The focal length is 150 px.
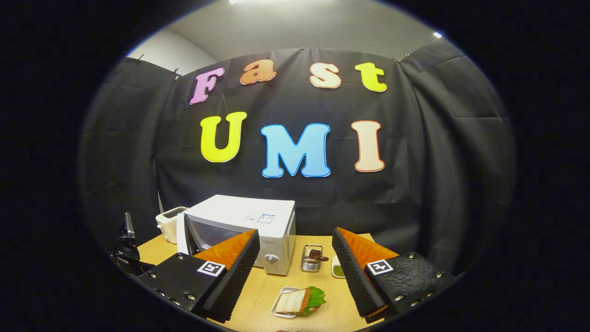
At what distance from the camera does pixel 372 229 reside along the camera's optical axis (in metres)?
0.68

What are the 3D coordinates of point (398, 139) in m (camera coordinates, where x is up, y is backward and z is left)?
(0.187, -0.666, -0.578)

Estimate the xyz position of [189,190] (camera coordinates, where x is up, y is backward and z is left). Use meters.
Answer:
(-0.154, -0.751, 0.679)

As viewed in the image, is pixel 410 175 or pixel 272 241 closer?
pixel 272 241

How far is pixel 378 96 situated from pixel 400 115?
17.9cm

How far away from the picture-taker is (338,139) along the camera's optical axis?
70.1 cm

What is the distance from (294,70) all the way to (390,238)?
1250 millimetres

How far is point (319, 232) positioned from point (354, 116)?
2.356 ft

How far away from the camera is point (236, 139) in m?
0.72

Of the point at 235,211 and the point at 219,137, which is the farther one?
the point at 219,137

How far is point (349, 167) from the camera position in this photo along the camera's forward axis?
700 millimetres

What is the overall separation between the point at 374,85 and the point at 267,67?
67.5 cm

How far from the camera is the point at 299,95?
70.1cm

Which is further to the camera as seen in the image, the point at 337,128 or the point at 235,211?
the point at 337,128

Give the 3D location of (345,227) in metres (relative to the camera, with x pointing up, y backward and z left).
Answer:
(-0.353, -0.701, -0.265)

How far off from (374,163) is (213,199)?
81.9cm

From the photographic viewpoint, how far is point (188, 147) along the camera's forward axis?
73.9cm

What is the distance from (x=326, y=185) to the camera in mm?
710

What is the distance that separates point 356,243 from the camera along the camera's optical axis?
10.6 cm

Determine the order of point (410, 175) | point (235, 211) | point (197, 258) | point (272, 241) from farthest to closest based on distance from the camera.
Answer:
point (410, 175)
point (235, 211)
point (272, 241)
point (197, 258)

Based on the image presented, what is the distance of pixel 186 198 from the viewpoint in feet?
2.46

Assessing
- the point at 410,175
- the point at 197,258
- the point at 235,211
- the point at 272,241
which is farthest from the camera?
the point at 410,175

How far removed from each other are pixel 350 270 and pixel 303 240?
0.65 m
